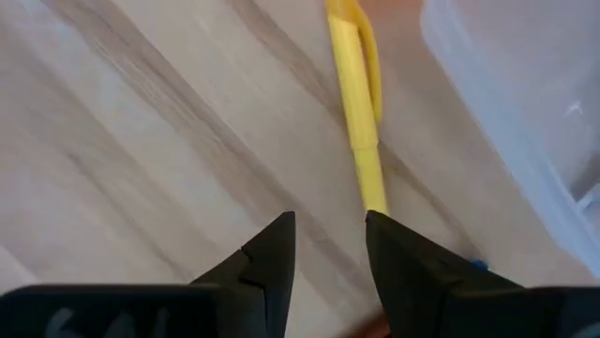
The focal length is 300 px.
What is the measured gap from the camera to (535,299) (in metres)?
0.039

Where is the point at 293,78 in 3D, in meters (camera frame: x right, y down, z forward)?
(-0.003, -0.039, 0.131)

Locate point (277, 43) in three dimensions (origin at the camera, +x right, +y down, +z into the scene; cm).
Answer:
(-1.0, -5.4, 12.9)

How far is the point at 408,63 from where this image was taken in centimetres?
12.4

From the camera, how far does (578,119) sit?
119 mm

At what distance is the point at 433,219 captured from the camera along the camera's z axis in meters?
0.135

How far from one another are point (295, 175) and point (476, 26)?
0.094 metres

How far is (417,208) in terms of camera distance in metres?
0.135

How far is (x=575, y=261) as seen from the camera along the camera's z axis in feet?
0.426

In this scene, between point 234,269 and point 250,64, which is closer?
point 234,269

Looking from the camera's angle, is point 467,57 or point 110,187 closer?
point 467,57

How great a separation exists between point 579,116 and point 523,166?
0.027 meters

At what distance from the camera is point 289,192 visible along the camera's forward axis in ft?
0.459

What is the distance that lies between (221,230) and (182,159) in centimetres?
3.9

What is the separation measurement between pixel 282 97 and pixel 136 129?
0.072 m

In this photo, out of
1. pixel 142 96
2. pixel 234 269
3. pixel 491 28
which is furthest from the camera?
pixel 142 96

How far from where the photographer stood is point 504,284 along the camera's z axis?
5.7 centimetres

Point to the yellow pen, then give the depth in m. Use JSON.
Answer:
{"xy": [358, 113], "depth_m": 0.124}
